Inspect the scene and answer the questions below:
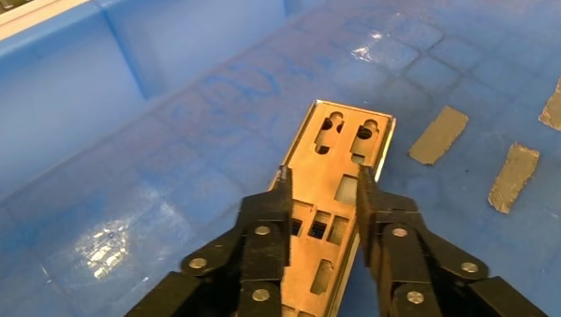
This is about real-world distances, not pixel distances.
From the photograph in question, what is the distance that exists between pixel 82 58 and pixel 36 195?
8.3 cm

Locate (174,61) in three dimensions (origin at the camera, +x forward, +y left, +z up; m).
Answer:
(0.274, 0.069, 0.064)

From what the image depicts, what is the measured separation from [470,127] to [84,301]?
0.224 metres

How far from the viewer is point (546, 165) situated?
0.206 meters

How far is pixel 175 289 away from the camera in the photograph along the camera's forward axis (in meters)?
0.098

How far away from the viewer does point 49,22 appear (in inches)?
8.62

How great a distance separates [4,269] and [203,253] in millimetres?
157

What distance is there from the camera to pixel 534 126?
0.735ft

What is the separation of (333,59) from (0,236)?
0.227 m

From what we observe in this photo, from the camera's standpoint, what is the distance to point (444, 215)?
197 mm

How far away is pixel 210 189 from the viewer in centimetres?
22.8

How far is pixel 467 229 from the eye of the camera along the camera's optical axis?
0.191 m

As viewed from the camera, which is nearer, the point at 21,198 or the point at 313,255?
the point at 313,255

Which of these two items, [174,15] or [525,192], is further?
[174,15]

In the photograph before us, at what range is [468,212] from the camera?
196 mm

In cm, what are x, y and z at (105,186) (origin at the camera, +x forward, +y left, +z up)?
(23.9, 10.0, -1.6)

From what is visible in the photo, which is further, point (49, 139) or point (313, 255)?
point (49, 139)

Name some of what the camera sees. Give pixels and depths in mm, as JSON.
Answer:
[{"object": "tray", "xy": [105, 247], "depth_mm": 212}]
